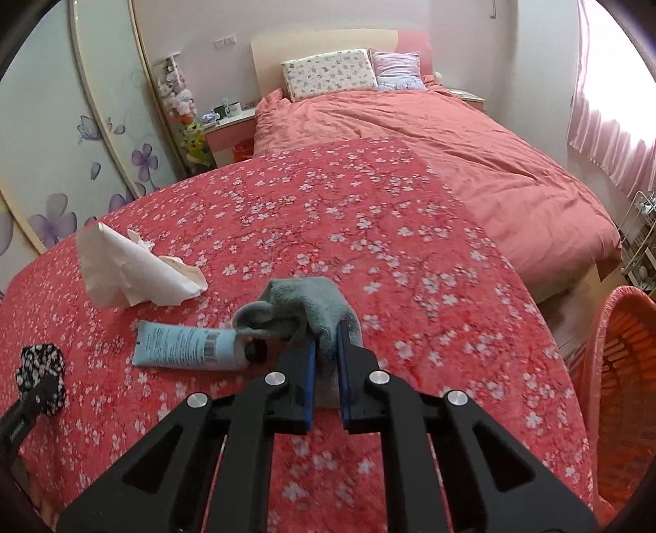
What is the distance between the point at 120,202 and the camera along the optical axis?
1.081 meters

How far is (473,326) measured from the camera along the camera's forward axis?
143 millimetres

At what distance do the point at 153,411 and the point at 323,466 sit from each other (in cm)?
11.9

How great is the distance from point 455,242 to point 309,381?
0.555 feet

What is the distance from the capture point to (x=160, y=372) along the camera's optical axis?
140 millimetres

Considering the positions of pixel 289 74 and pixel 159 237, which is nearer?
pixel 159 237

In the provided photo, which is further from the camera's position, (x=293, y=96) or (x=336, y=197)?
(x=293, y=96)

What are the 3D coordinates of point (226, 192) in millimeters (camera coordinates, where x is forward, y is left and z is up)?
(279, 123, 91)

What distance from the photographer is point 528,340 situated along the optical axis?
127 mm

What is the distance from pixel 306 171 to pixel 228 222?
113 millimetres

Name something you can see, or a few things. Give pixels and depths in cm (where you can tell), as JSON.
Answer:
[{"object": "pink duvet", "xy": [451, 148], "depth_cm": 84.9}, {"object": "grey-green sock", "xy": [308, 303], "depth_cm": 11.3}, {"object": "crumpled white paper", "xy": [131, 270], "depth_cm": 14.4}, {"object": "light blue tube", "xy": [189, 347], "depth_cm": 13.4}, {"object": "orange laundry basket", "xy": [618, 369]}]

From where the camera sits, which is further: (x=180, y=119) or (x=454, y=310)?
(x=180, y=119)

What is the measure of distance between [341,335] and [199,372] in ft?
0.351

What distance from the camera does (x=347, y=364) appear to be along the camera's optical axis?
83 millimetres

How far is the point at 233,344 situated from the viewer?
0.427ft

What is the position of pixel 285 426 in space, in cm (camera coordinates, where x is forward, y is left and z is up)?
(6.1, 1.2, -4.5)

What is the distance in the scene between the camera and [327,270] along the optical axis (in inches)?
7.31

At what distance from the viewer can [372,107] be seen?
124.6 centimetres
